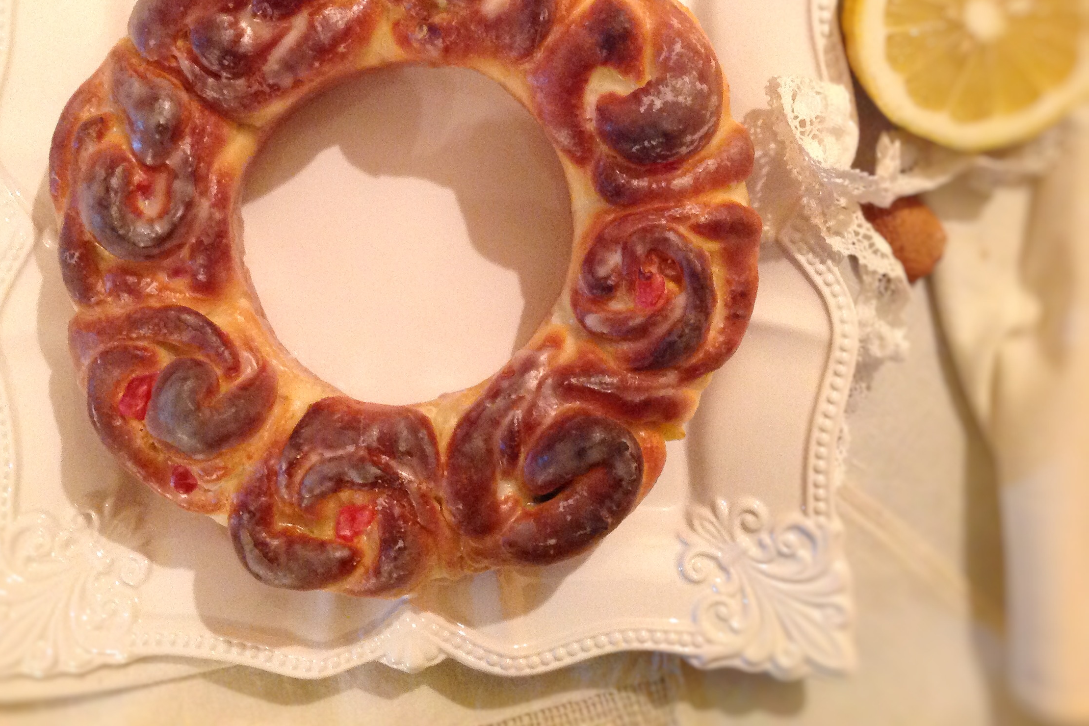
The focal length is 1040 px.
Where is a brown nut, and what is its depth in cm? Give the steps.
Location: (910, 234)
Endpoints: (874, 205), (934, 265)
Span in pixels = √((934 - 874)² + (265 - 205)²) = 85 px
Physical span ≈ 2.5 cm
Distance from the camera = focal length · physical span / span in pixels = 1040 · 2.5 / 85 = 30.6 cm
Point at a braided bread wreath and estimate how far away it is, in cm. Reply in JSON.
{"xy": [208, 317], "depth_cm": 29.7}
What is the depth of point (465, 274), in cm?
32.3
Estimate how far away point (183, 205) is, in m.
0.287
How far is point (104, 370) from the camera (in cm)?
28.8
